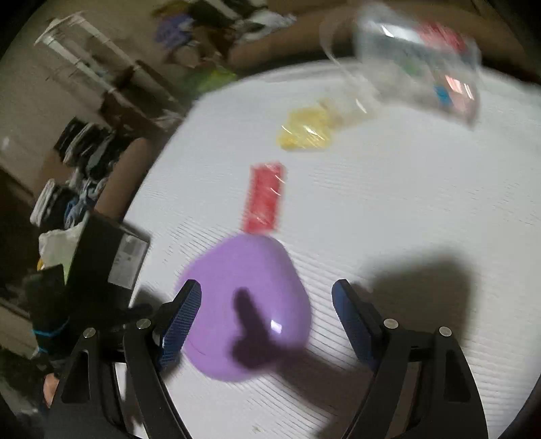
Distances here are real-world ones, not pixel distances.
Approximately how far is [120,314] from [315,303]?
0.226 metres

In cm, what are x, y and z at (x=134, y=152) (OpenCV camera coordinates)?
(-61.6, -34.1, 79.8)

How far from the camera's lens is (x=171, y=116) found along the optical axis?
1.147m

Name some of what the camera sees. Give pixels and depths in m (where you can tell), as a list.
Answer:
- purple rounded case (247, 311)
- yellow wrapper (306, 130): 0.206 m
- red packet (265, 198): 0.203 m

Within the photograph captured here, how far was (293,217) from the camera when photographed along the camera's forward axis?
7.12 inches

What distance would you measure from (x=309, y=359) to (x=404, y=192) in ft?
0.464

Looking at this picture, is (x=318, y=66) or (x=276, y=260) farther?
(x=318, y=66)

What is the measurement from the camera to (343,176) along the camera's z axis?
0.556 ft

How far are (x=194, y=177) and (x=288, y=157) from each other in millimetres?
168

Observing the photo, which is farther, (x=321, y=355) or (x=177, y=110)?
(x=177, y=110)

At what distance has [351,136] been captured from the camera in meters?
0.181

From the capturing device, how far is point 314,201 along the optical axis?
176 mm

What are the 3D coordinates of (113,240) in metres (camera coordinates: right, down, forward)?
(-0.235, 0.025, 0.258)

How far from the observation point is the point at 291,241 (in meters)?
0.172

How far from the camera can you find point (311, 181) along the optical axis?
0.609ft

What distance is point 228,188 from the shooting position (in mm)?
249

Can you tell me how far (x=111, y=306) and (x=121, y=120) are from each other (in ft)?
2.883
